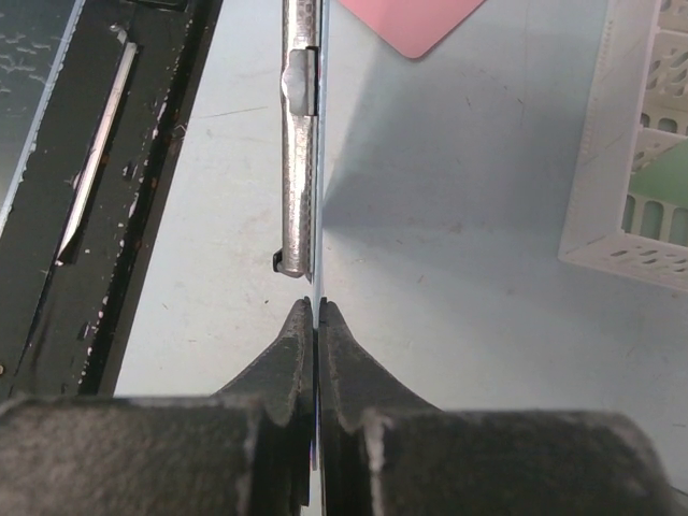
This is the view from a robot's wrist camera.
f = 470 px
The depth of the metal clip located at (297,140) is 103 mm.
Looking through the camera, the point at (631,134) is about 336 mm away.
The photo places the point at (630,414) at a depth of 385 mm.
